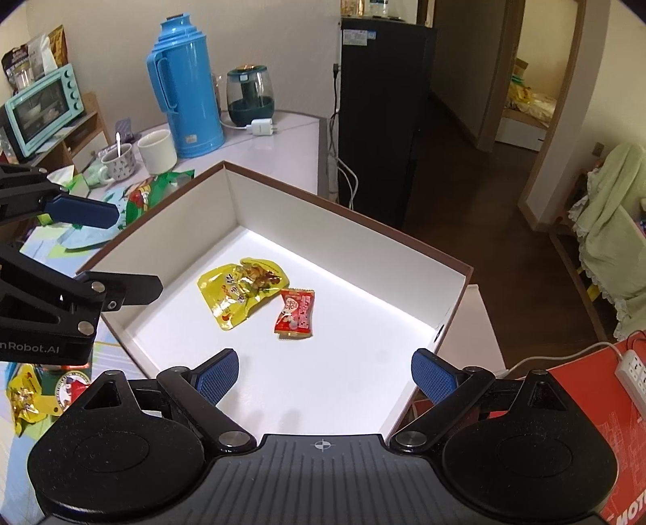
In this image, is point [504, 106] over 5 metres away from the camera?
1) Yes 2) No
2)
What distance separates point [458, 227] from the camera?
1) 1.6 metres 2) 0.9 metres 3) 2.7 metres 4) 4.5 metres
1)
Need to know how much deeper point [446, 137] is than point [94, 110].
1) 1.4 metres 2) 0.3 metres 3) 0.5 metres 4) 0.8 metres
1)
